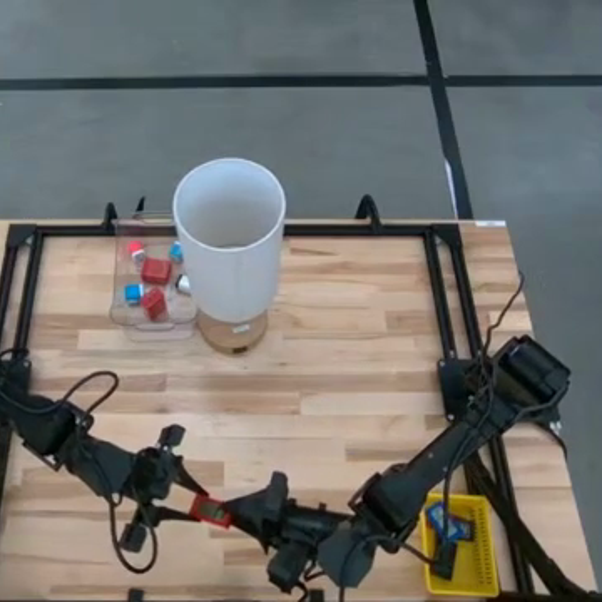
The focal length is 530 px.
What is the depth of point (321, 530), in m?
0.698
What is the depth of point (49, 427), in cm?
69.8
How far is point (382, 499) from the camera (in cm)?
68.7
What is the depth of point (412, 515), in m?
0.671
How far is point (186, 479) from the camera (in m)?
0.770
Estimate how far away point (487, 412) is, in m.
0.627
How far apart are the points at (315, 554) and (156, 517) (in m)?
0.218
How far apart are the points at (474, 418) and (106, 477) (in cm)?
44.7
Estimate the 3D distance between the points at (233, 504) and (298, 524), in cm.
9.5
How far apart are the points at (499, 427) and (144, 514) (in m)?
0.463
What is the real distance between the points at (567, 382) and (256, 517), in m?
0.427
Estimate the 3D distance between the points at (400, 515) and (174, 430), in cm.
32.2
